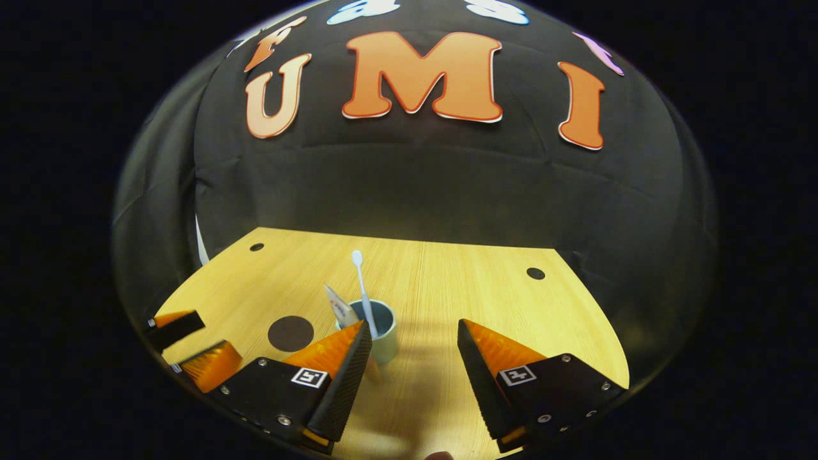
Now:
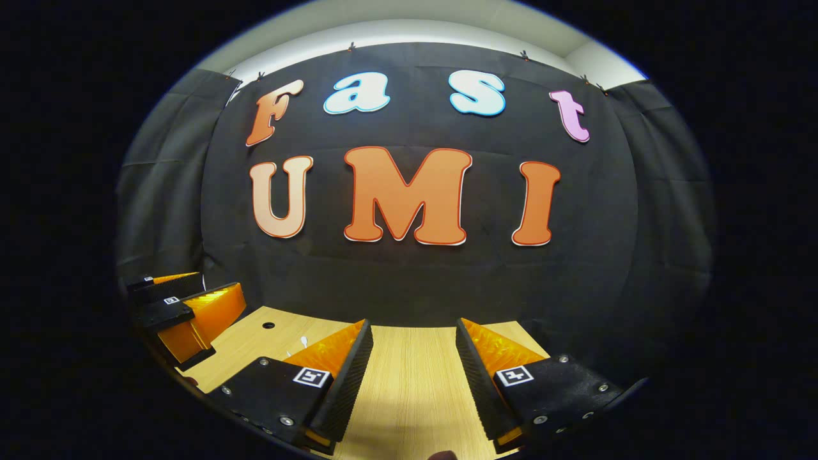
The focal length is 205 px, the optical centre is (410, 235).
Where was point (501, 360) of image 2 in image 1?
on the gripper
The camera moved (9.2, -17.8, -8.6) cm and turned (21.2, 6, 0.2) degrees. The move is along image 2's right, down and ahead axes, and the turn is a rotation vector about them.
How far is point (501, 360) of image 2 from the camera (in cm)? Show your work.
Same point in image 1: it moves with the camera, so can't triangulate
Depth by eye ≈ 7.6 cm
